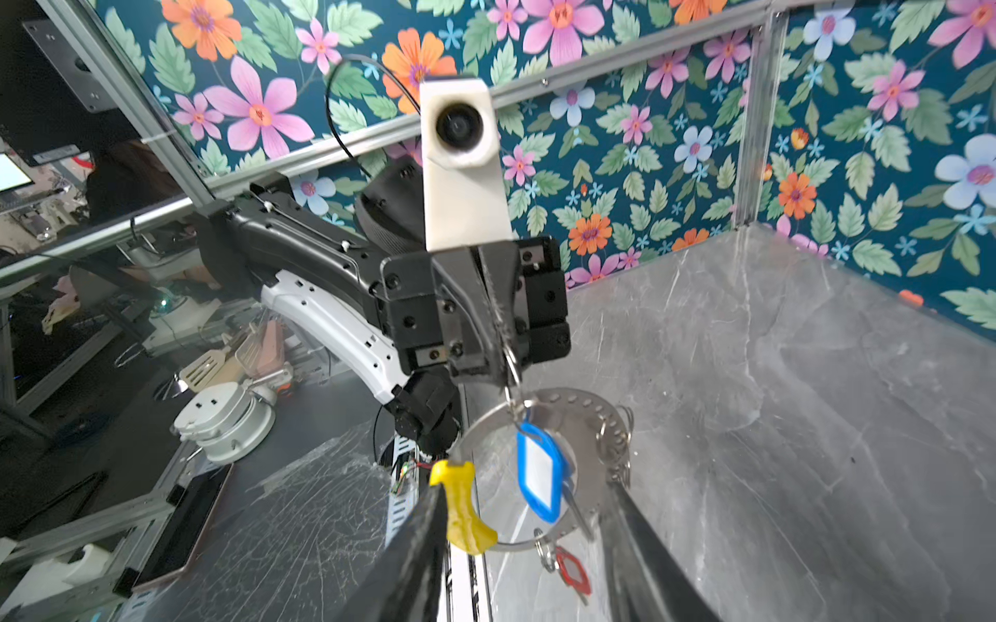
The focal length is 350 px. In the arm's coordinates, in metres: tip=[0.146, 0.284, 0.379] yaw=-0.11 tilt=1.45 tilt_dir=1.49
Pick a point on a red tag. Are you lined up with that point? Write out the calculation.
Red tag: at (572, 570)
Where the gripper would land, going straight down: below the image
Error right in the image ≈ 0.013 m
Error up in the image ≈ -0.021 m (measured in the arm's xy plane; from this camera angle, the point appears above the landing spot)
Image right, in the arm's axes = (cos(yaw), sin(yaw)) = (cos(-0.11), sin(-0.11)) = (0.994, -0.110)
Image up, in the arm's axes = (-sin(yaw), cos(yaw)) = (0.110, 0.994)
Move = error right * image right + error up * image up = 0.013 * (0.994, -0.110) + (-0.021) * (0.110, 0.994) = (0.011, -0.022) m
New position = tip + move = (0.146, 0.284) + (0.011, -0.022) = (0.157, 0.262) m
Distance to move = sqrt(0.011^2 + (-0.022)^2) = 0.025 m
Lined up (within 0.02 m)? 0.025 >= 0.02, so no
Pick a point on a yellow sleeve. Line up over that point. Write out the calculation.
Yellow sleeve: at (463, 506)
Where the gripper would land, going straight down: below the image
Error right in the image ≈ -0.027 m
Error up in the image ≈ 0.015 m
Image right, in the arm's axes = (cos(yaw), sin(yaw)) = (cos(-0.11), sin(-0.11)) = (0.994, -0.110)
Image up, in the arm's axes = (-sin(yaw), cos(yaw)) = (0.110, 0.994)
Move = error right * image right + error up * image up = -0.027 * (0.994, -0.110) + 0.015 * (0.110, 0.994) = (-0.025, 0.018) m
New position = tip + move = (0.146, 0.284) + (-0.025, 0.018) = (0.121, 0.302) m
Distance to move = sqrt((-0.025)^2 + 0.018^2) = 0.031 m
Lined up to begin with (within 0.02 m)? 0.031 >= 0.02, so no
